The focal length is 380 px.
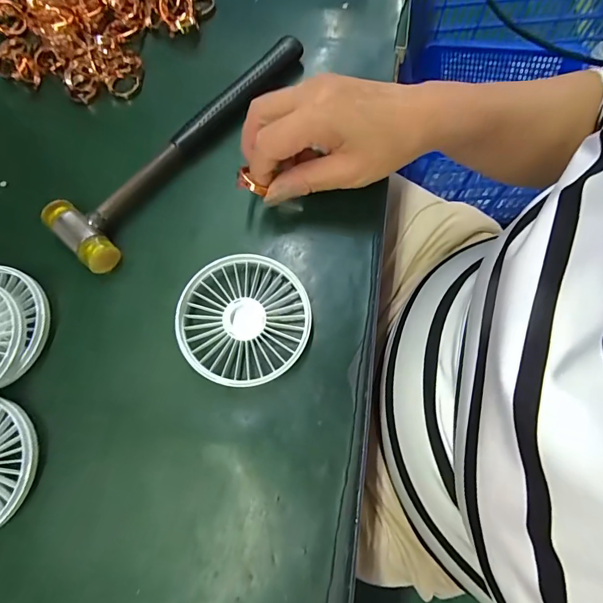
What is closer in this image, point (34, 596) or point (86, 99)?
point (34, 596)

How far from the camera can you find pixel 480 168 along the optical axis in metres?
0.316

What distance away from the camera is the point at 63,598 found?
0.224 m

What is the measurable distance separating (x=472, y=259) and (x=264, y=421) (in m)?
0.213

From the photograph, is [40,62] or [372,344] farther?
[40,62]

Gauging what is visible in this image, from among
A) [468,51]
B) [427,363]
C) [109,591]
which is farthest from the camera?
[468,51]

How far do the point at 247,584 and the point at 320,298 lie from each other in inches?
7.18

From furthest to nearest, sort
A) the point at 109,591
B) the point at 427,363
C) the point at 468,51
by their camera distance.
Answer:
the point at 468,51 > the point at 427,363 > the point at 109,591

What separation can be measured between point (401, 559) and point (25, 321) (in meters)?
0.388

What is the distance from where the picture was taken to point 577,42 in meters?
0.976

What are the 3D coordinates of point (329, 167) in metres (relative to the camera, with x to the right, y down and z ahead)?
(0.018, -0.085, 0.243)

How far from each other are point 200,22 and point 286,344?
296 millimetres

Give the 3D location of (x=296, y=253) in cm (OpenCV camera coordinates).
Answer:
(-0.4, -3.6, 28.3)

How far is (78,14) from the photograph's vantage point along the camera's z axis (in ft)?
1.046

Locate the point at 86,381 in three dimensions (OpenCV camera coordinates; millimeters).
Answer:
(-150, 56, 266)

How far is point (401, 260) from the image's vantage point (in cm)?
45.0

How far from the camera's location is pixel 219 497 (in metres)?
0.242

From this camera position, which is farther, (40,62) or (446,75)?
(446,75)

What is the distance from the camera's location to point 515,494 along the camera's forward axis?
0.606ft

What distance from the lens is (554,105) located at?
0.279 meters

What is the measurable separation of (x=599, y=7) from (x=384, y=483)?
119.8 cm

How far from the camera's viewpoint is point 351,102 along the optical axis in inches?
8.72

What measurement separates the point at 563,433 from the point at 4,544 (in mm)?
321
